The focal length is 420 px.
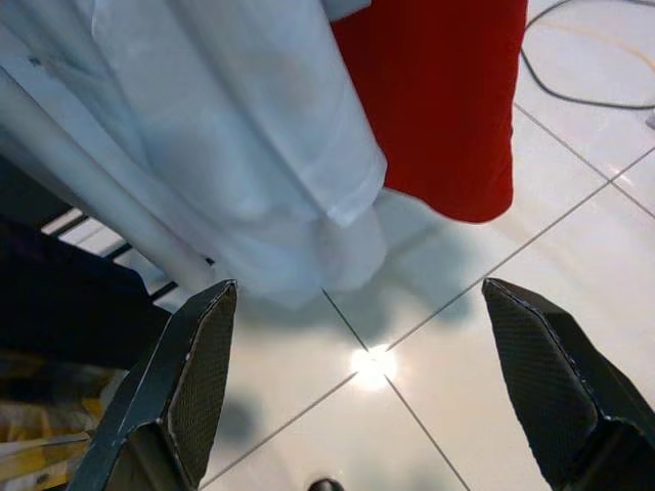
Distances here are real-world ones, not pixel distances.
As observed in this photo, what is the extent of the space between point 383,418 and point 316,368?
134mm

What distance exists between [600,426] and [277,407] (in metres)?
0.678

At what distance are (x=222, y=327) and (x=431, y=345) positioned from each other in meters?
0.673

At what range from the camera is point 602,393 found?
0.226 feet

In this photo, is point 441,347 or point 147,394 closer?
point 147,394

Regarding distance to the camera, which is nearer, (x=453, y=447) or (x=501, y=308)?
(x=501, y=308)

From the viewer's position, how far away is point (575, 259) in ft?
2.512

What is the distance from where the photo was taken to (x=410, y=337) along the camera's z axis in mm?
722

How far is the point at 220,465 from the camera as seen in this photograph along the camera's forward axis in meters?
0.659

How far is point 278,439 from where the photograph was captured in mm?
669

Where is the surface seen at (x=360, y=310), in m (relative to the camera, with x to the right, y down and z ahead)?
(0.059, 0.127, 0.743)

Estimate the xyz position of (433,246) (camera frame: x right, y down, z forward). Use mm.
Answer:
(200, 13, 790)

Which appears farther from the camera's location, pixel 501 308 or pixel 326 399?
pixel 326 399

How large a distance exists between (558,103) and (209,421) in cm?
98.5

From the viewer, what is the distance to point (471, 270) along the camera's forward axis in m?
0.768

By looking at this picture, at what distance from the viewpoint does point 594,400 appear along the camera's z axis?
68 mm

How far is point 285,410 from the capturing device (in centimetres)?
68.3
